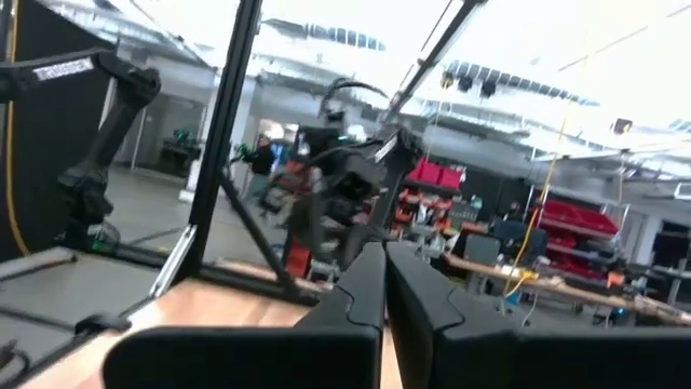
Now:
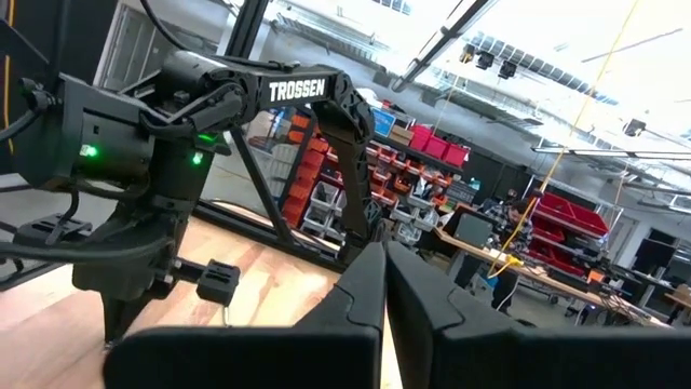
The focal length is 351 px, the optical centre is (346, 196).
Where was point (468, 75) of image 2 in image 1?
[450, 99]
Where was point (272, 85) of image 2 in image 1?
moved
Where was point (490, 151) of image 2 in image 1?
[486, 168]
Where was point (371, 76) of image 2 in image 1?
[359, 113]
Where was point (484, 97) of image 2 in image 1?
[470, 118]
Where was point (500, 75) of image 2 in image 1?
[481, 95]
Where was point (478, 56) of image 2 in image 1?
[458, 80]
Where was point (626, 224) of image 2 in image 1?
[636, 219]
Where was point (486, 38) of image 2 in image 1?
[461, 63]
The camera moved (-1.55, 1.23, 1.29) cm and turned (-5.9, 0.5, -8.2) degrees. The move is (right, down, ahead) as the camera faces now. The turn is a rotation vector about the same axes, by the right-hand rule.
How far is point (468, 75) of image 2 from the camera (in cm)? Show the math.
Match in image 1: (450, 99)
Lens distortion: small
Without the rotation = (450, 99) rotated by (5.9, -0.5, 8.2) degrees = (466, 76)
Disparity in x = 466 - 468 = -2 px, too small to triangulate
Depth ≈ 441.4 cm
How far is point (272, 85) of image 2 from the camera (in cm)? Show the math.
Match in image 1: it moved, so can't triangulate
Depth ≈ 35.5 cm
